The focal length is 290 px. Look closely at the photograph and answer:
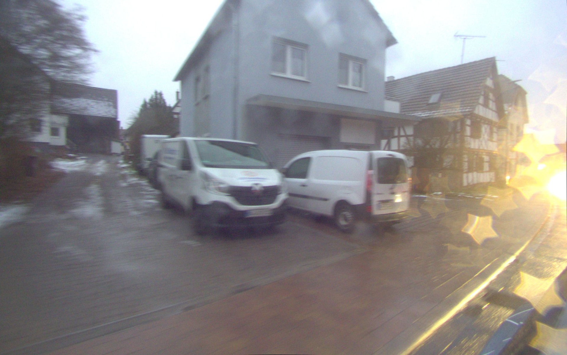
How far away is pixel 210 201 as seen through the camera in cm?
527

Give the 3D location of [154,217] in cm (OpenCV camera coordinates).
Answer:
(-304, 101, 710)

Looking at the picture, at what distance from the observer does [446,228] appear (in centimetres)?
727

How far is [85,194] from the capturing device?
10389mm

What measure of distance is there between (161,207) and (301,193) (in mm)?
3963

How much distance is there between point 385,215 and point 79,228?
620 centimetres

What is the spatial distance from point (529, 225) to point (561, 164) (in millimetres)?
98998

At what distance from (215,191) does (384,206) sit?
11.3ft

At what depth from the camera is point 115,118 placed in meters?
43.0

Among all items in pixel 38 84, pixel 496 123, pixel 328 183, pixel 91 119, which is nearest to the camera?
pixel 328 183

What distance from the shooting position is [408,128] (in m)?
21.1

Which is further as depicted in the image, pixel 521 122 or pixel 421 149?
pixel 521 122

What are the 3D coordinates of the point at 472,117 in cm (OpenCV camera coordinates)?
(1255, -356, 1904)

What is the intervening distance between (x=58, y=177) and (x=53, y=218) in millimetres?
9814

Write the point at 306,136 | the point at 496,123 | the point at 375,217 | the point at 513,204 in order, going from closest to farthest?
1. the point at 375,217
2. the point at 306,136
3. the point at 513,204
4. the point at 496,123

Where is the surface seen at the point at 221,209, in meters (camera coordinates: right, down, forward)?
(-1.04, 0.60, 5.25)

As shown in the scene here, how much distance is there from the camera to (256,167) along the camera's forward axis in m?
6.11

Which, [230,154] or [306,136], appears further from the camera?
[306,136]

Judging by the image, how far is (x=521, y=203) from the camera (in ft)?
43.7

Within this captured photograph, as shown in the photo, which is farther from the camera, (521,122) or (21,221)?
(521,122)

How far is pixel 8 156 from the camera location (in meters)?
9.98

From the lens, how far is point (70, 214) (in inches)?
275

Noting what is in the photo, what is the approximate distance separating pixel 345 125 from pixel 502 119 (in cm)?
1897
